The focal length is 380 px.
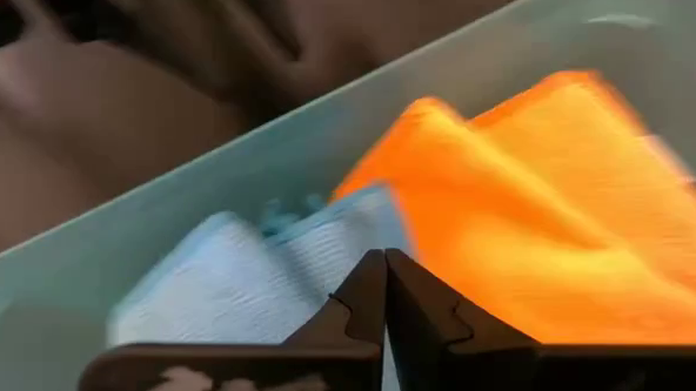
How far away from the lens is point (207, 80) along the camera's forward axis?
0.453 ft

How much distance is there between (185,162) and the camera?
0.673 feet

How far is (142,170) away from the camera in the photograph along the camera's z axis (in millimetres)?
210

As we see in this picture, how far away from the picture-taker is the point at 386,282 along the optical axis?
0.269 feet

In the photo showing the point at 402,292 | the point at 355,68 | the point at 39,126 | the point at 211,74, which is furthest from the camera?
the point at 39,126

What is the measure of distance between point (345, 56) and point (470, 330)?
0.589ft

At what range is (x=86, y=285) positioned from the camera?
0.187 m

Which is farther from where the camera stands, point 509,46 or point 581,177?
point 509,46

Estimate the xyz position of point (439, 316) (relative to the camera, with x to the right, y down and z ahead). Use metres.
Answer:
(0.016, 0.021, 0.066)

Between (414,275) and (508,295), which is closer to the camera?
(414,275)

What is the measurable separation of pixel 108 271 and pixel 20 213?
8.4cm

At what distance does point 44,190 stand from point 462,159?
0.782ft

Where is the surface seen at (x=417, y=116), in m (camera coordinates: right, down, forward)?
(0.023, -0.026, 0.128)

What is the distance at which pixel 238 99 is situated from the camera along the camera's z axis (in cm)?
21.5

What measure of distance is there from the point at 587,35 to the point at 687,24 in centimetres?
3.9

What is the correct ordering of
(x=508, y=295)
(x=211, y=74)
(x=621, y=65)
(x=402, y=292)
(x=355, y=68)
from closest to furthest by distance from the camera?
1. (x=402, y=292)
2. (x=508, y=295)
3. (x=211, y=74)
4. (x=621, y=65)
5. (x=355, y=68)

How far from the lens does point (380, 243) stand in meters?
0.115

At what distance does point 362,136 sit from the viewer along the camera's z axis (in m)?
0.185

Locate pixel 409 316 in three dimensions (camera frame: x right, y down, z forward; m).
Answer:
(0.012, 0.024, 0.075)

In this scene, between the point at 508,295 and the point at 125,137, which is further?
the point at 125,137

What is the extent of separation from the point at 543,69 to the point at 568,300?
0.375 feet

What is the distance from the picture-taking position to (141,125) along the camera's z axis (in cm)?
22.6

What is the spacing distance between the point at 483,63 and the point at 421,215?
103mm
